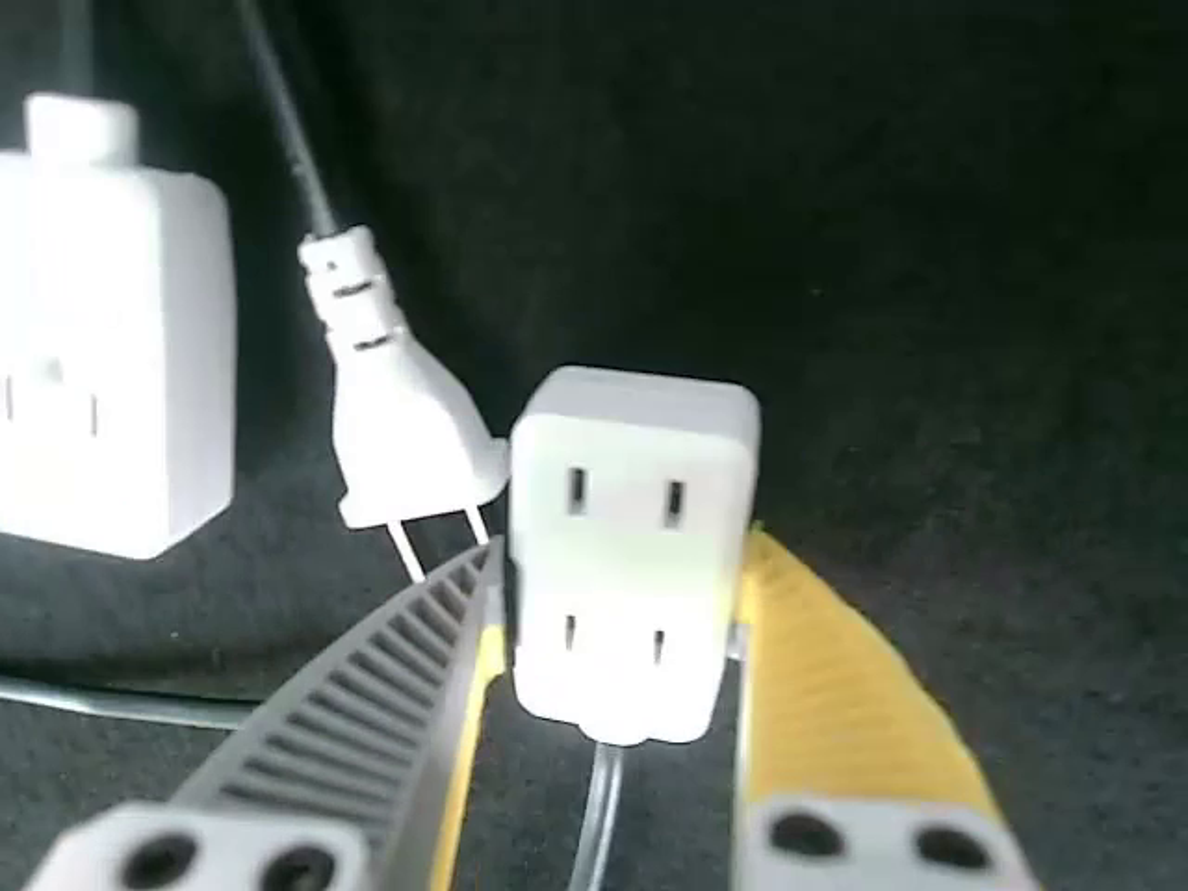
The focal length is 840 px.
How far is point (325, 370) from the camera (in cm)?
15.6
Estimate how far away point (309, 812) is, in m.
0.080
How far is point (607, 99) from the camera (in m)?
0.131
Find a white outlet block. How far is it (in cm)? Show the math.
Pixel: (632, 537)
Endpoints: (511, 545), (736, 570)
Apparent size = √((736 - 511)² + (570 - 545)²) = 226 px
True size ≈ 3.3 cm
Depth = focal length × true size / apparent size = 840 × 3.3 / 226 = 12.3 cm
